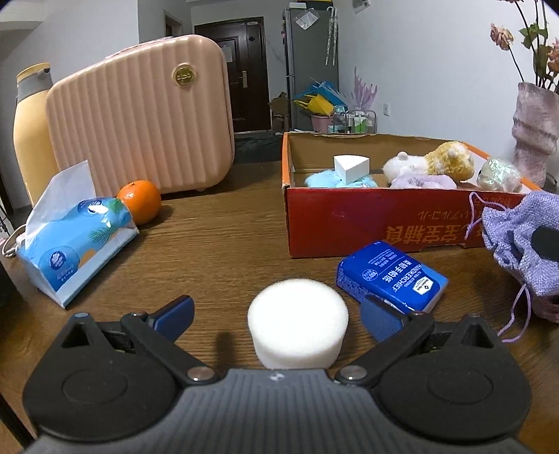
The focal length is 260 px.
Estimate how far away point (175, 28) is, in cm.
271.4
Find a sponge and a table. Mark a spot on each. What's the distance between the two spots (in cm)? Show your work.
Sponge: at (298, 321), depth: about 14.2 cm
Table: at (217, 251), depth: about 25.6 cm
Difference across the image: about 7.9 cm
Depth difference = 25.6 - 14.2 = 11.4 cm
Distance = sqrt(difference across the image^2 + depth difference^2) = sqrt(7.9^2 + 11.4^2) = 13.9 cm
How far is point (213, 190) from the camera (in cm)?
39.0
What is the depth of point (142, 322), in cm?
8.5
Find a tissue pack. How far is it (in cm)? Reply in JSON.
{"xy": [391, 279], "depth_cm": 16.9}
